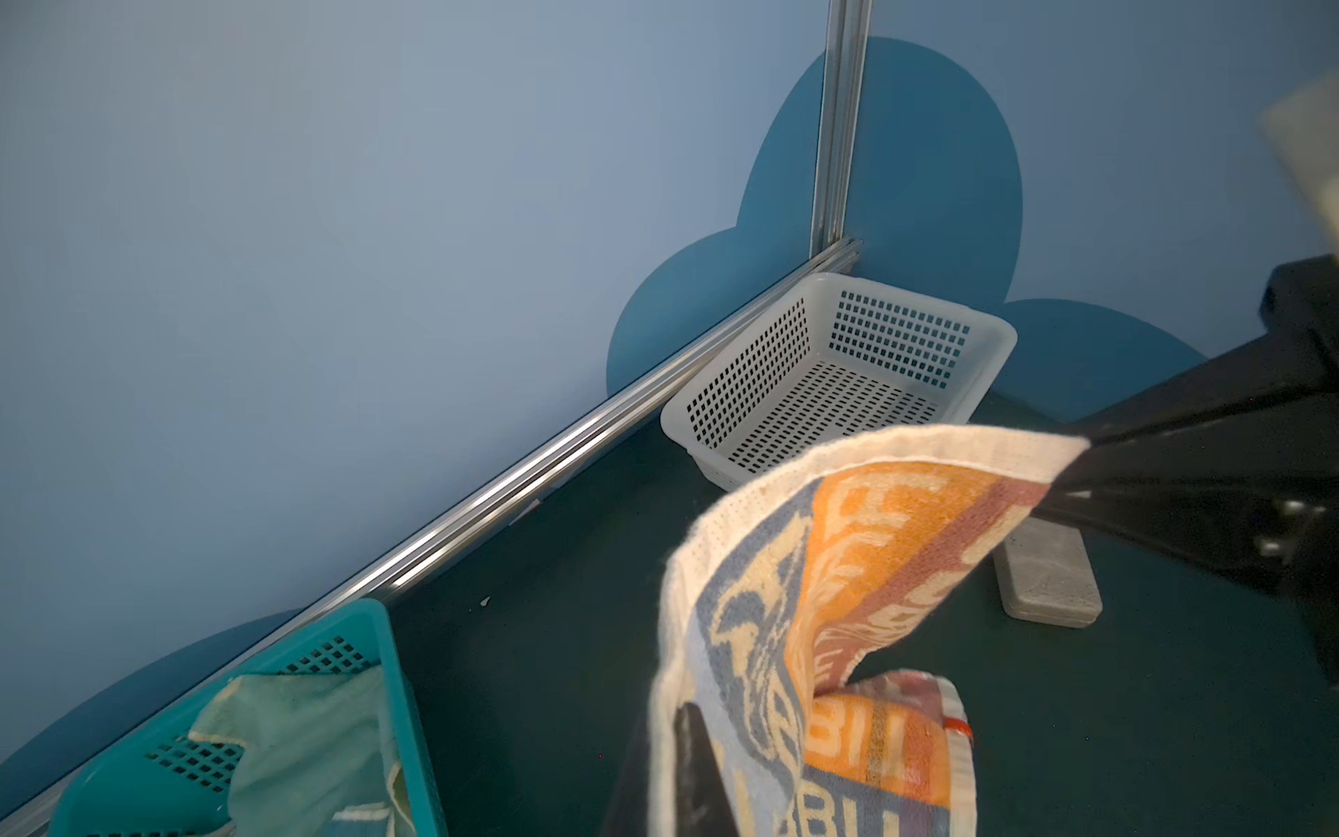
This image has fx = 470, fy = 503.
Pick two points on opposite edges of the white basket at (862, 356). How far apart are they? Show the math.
True size ≈ 39.5 cm
Edges: (662, 413), (997, 317)
Size in pixels = √((997 - 662)² + (413 - 317)²) = 348 px
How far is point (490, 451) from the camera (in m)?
0.515
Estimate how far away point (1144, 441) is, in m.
0.137
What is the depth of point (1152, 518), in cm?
13.9
